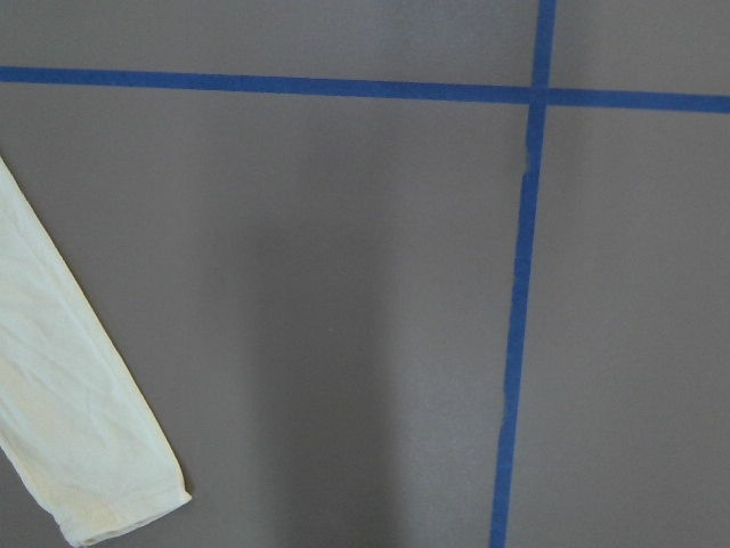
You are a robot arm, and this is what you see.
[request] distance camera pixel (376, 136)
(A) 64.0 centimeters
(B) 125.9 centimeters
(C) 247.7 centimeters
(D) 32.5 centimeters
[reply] D
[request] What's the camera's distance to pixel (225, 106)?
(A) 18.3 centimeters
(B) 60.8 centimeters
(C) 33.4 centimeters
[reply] C
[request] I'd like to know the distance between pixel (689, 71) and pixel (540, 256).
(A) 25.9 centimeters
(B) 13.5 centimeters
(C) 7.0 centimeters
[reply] B
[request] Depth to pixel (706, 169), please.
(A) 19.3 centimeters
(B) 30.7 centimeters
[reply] B
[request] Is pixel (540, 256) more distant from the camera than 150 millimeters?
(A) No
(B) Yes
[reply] B
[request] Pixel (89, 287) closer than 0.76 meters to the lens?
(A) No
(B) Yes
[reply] B
